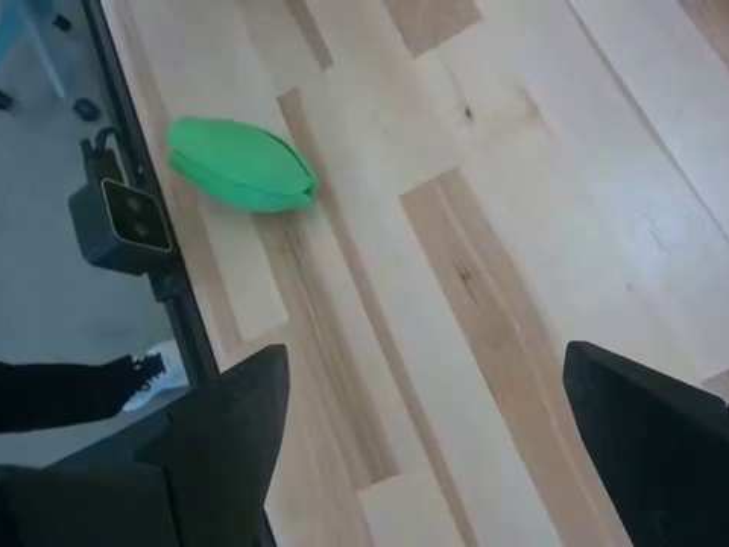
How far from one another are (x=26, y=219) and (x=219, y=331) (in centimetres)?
160.4

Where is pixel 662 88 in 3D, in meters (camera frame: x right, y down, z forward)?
(0.154, -0.095, 0.247)

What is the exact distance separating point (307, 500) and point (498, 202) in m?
0.19

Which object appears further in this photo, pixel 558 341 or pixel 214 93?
pixel 214 93

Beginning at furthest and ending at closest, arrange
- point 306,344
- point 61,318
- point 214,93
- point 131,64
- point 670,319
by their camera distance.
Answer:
point 61,318, point 131,64, point 214,93, point 306,344, point 670,319

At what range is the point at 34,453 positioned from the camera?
133.7 cm

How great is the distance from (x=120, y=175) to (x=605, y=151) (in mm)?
287

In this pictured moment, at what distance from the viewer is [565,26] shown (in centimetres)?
26.8

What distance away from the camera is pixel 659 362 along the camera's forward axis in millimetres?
227

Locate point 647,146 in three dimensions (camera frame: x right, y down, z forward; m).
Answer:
(0.144, -0.065, 0.245)

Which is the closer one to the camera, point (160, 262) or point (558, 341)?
point (558, 341)

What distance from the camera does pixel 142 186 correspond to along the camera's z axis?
13.29 inches

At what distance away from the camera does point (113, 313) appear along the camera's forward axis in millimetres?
1403

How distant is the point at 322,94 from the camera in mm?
308

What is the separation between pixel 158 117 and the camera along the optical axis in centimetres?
34.5

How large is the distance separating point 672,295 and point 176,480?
24.1 cm

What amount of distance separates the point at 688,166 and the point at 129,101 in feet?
1.16

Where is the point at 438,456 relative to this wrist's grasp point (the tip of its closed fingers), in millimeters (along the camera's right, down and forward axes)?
(24, 75, 142)

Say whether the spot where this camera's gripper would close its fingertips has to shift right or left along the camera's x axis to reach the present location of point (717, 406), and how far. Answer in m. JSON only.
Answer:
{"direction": "right", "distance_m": 0.038}

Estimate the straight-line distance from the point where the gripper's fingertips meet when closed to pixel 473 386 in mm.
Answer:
154

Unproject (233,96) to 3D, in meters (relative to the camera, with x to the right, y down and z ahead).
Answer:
(-0.087, -0.117, 0.329)

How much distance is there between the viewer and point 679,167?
0.24 m

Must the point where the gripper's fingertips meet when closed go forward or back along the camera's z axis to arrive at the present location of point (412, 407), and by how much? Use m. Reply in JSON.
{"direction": "forward", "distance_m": 0.150}

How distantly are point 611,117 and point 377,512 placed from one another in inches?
9.45

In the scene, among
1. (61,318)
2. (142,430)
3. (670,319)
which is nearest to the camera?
(142,430)

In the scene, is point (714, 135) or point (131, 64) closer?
point (714, 135)

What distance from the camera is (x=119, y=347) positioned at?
4.519 feet
